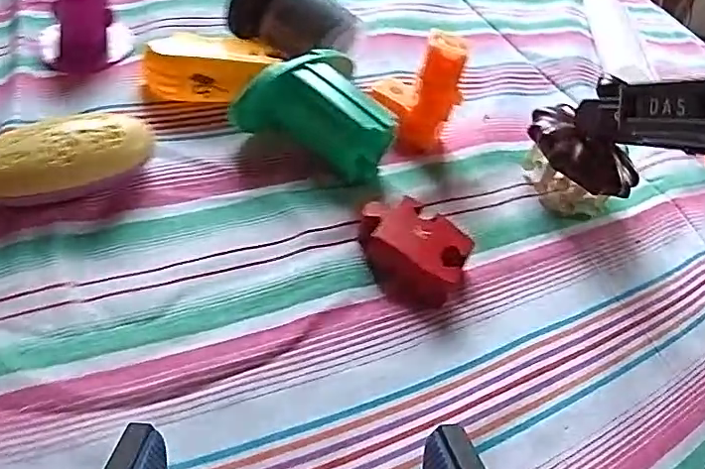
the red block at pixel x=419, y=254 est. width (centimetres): 3
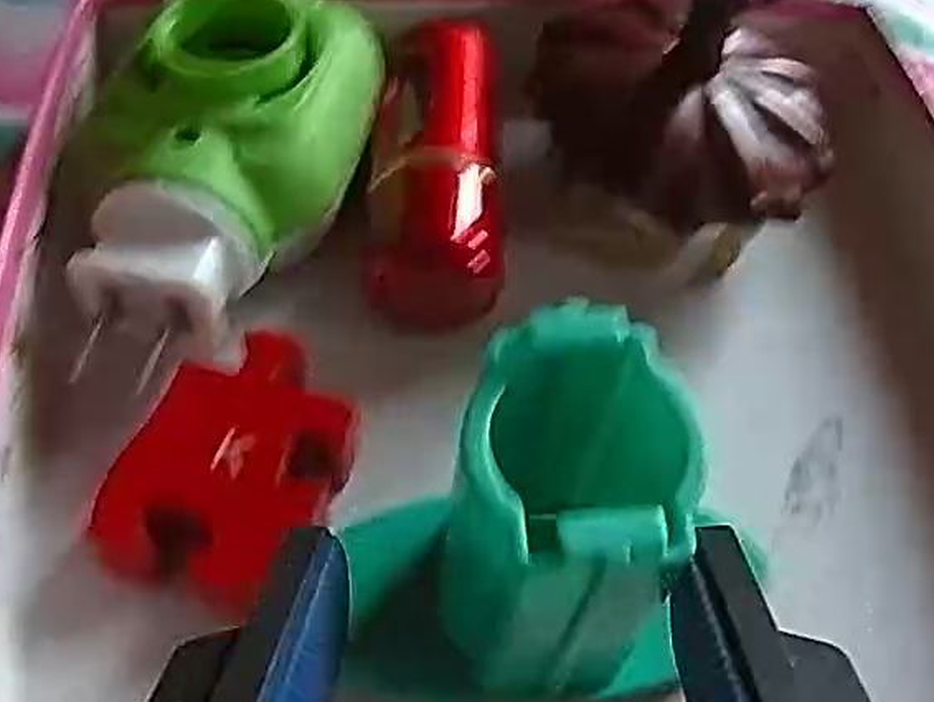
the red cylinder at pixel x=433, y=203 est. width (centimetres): 2
